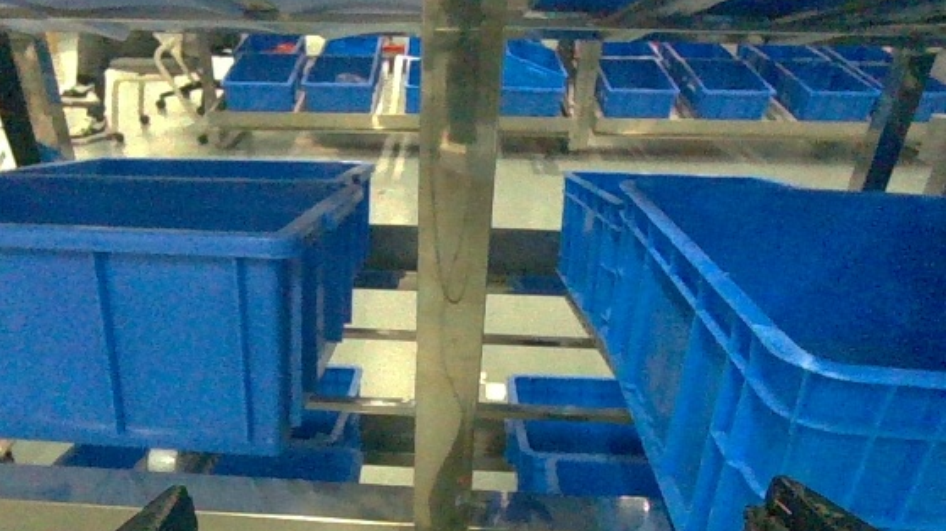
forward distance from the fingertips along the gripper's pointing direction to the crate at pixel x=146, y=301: 35 cm
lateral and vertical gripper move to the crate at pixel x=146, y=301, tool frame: 20 cm to the left, then 15 cm down
